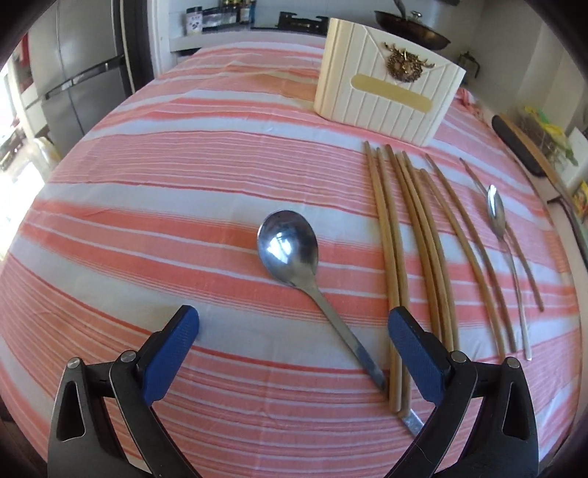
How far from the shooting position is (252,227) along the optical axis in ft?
0.479

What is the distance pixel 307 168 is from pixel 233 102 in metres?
0.151

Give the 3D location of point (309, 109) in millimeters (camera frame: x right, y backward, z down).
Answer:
(22, -244, -165)

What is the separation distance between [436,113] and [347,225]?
0.192m

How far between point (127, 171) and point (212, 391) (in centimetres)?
19.4

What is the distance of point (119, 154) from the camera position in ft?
0.580

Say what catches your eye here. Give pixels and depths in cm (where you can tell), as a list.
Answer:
- large steel spoon (287, 243): 11.9 cm
- white ribbed holder (386, 99): 19.7 cm
- pink striped cloth (147, 191): 15.3 cm
- slim spoon (496, 210)

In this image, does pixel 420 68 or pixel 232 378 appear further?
pixel 420 68

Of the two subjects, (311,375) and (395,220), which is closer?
(311,375)

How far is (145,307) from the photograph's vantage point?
10.9 cm

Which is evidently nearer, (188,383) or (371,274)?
(188,383)

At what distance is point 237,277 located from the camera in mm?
127

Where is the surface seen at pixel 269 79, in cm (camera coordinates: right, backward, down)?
(-3.6, -28.9, -25.8)

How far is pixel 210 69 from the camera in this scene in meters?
0.327

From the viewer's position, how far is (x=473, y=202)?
0.647 feet

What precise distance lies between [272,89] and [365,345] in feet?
1.051

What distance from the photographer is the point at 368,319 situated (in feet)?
0.400

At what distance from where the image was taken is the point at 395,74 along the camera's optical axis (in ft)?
0.546
